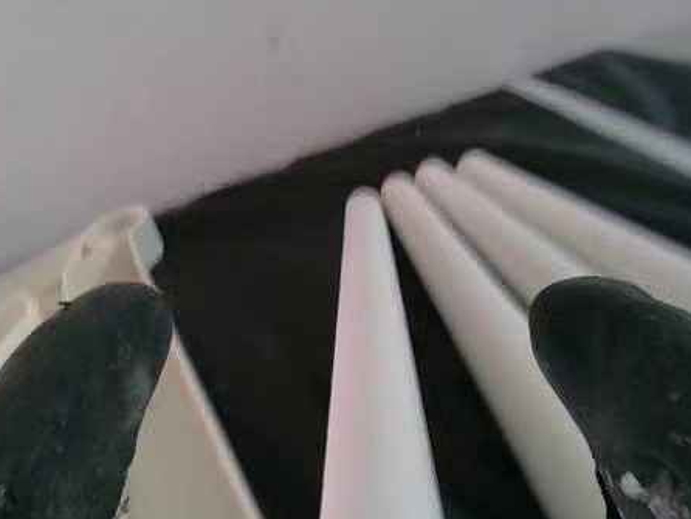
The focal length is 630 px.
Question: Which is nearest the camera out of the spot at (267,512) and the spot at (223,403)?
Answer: spot at (267,512)

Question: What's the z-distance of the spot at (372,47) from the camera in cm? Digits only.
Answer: 49.8

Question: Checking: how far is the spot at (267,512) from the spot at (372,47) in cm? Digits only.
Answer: 38.0

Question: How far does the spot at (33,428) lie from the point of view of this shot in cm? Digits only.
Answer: 6.2

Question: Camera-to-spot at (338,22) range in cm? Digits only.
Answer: 48.5

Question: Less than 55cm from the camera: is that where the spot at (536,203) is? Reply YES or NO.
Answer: YES.

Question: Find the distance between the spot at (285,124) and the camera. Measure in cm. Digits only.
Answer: 50.4

